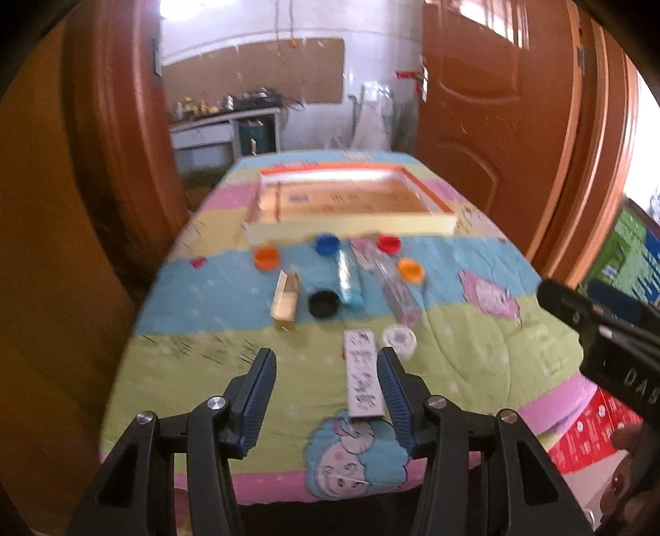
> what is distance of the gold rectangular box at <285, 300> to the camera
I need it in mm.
About 222 mm
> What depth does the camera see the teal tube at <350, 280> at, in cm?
About 24.9 cm
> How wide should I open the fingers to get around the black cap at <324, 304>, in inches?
About 1.2 in
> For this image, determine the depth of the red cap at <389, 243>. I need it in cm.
About 30.6 cm
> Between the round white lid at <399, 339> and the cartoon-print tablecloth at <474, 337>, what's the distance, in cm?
About 8.2 cm
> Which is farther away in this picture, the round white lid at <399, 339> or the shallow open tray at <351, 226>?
The shallow open tray
